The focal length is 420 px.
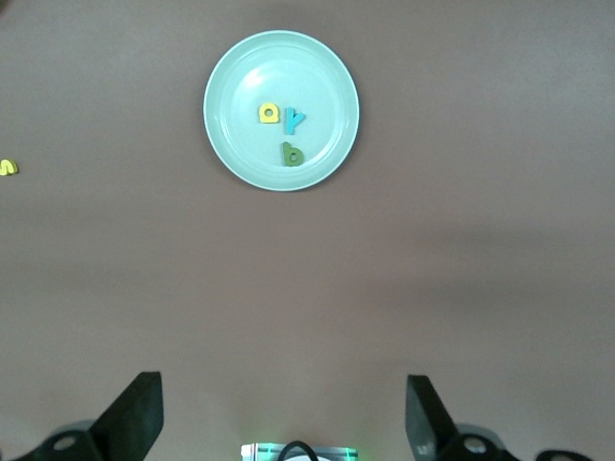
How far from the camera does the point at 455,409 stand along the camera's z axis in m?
0.675

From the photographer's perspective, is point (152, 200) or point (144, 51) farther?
point (152, 200)

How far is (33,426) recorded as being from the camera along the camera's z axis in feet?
2.284

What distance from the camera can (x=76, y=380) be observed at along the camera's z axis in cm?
67.2

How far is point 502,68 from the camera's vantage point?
1.769 feet

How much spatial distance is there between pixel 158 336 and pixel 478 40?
0.624 m

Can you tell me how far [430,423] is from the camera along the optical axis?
11.5cm

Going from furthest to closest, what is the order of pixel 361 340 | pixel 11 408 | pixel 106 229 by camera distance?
pixel 11 408 → pixel 361 340 → pixel 106 229

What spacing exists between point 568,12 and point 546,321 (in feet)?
1.431

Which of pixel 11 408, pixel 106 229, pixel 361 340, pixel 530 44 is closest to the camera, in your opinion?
pixel 530 44

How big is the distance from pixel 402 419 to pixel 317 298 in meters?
0.261

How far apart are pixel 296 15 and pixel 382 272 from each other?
1.209 ft

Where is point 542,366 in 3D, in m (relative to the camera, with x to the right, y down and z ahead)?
(0.376, 0.219, 0.652)

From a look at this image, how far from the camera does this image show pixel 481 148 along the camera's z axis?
0.566m

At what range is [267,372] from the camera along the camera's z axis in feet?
2.174

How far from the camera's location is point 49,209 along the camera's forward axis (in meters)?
0.599

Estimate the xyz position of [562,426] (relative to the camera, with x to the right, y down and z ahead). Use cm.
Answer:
(42.8, 32.8, 68.0)

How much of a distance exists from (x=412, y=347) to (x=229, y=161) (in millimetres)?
395

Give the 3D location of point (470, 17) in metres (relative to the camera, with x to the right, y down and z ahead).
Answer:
(0.208, -0.272, 0.525)

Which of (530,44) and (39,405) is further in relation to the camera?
(39,405)

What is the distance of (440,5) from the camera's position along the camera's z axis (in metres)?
0.522

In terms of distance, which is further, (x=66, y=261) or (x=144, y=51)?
(x=66, y=261)

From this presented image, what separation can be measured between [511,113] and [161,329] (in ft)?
1.958
